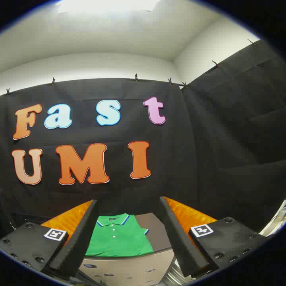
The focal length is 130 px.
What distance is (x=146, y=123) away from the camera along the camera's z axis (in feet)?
3.883

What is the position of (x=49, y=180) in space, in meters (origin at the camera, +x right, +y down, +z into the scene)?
(-0.692, 0.320, 0.752)

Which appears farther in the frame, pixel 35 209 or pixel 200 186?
pixel 200 186

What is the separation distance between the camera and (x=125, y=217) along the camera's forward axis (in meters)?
0.518

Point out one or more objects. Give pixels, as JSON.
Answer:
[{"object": "washing machine", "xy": [128, 270]}]

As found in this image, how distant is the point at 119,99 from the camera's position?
119.1cm

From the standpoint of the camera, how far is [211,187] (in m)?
1.057

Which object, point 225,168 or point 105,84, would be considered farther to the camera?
point 105,84

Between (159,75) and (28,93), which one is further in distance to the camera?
(159,75)

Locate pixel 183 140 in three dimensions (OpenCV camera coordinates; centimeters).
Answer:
(40.1, -3.2, 126.4)

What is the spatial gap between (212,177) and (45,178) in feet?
4.700

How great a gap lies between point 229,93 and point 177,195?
1220mm

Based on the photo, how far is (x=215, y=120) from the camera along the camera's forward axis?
3.698 ft

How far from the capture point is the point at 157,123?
1228mm

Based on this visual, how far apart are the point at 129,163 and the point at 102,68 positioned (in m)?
1.563

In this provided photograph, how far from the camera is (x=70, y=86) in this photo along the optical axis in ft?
3.532

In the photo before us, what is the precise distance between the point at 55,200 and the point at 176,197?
1.032 metres

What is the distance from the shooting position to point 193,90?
1388 millimetres
